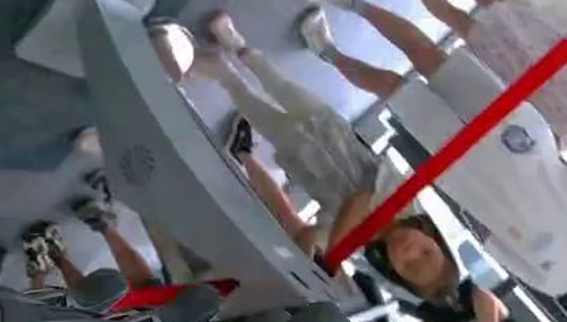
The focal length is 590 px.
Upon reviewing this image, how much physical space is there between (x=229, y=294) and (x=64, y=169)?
1186mm

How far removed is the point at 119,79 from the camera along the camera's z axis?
1.373m

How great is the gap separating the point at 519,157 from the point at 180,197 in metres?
1.000

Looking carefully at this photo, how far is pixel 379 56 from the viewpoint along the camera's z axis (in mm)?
2964

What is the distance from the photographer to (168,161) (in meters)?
1.282

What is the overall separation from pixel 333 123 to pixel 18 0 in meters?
0.936

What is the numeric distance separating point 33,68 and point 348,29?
1405mm

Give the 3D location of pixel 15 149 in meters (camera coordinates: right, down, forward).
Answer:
(-0.885, -0.039, 1.841)

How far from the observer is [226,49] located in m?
2.087

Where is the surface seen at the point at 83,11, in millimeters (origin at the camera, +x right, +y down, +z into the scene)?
(-527, -395, 1501)

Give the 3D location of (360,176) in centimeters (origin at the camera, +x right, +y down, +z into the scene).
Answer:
(21.0, 4.5, 173.2)

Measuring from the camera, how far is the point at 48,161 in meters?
2.009

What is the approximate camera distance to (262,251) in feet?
3.799

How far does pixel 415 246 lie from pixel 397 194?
0.601ft

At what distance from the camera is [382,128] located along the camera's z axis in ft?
12.320

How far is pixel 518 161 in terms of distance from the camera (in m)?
1.753

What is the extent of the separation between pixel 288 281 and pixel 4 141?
114.8 centimetres

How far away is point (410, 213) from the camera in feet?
5.377
